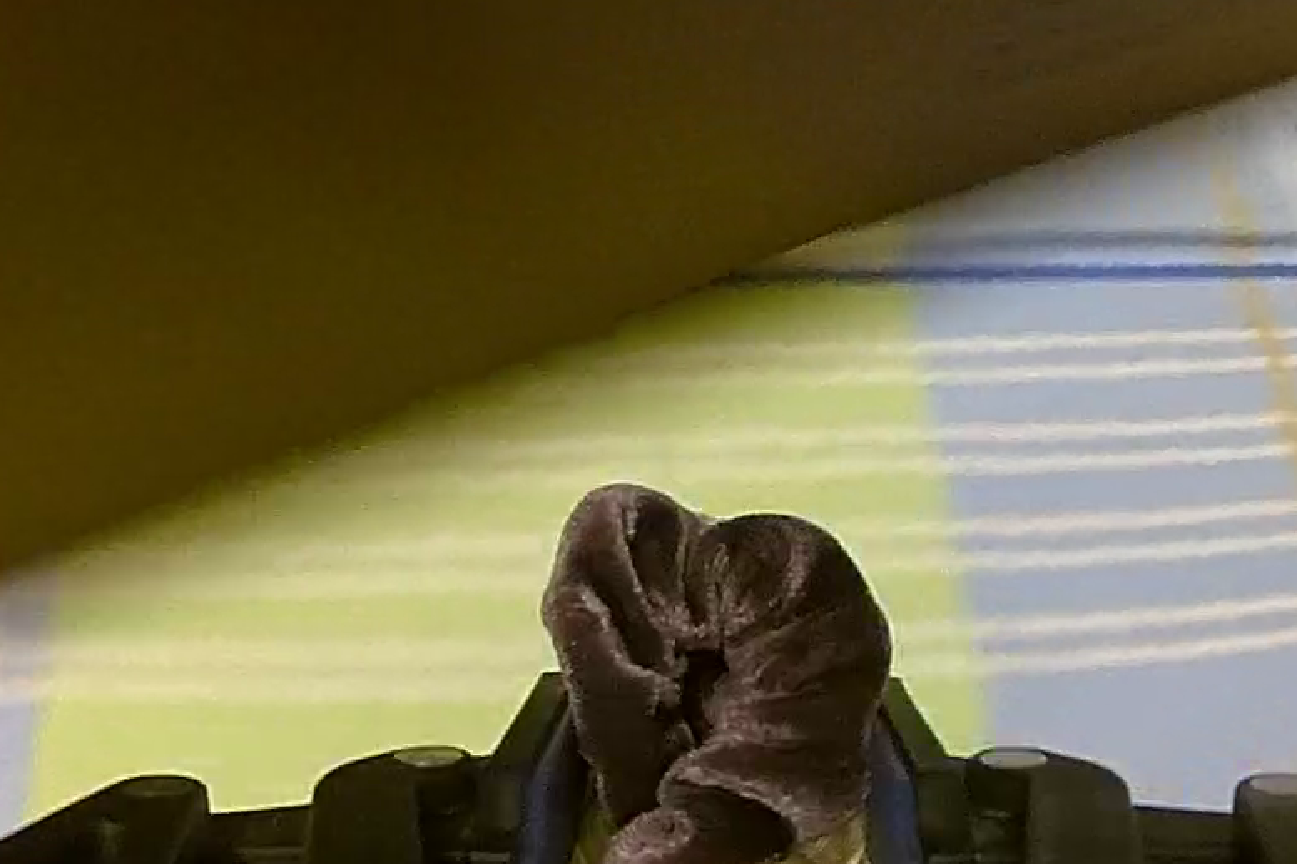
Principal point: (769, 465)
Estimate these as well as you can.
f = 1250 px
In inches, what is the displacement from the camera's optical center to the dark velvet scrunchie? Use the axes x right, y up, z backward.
(0.0, -1.1, -5.6)
